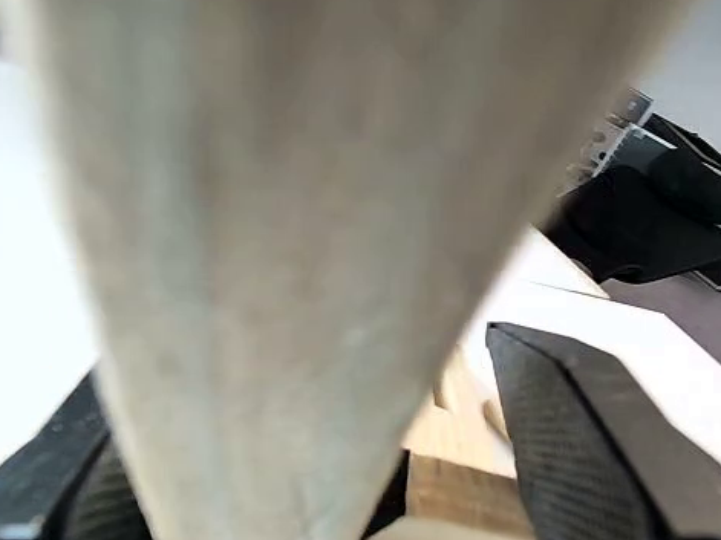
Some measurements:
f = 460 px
Query: Find the depth of pixel (527, 331). (Unit: mm) Answer in JSON.
Result: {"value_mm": 87}
Query: What distance separates pixel (308, 282) from pixel (296, 389)? (Unit: mm) Answer in JSON.
Result: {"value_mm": 12}
Query: please estimate depth for pixel (331, 187)
(Unit: mm) Answer in JSON.
Result: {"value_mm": 47}
Query: Which one's further back, pixel (156, 413) or pixel (554, 386)? Answer in JSON.
Result: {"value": "pixel (554, 386)"}
Query: At what distance from the camera does pixel (308, 282) appear? (Unit: mm) Answer in JSON.
Result: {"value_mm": 50}
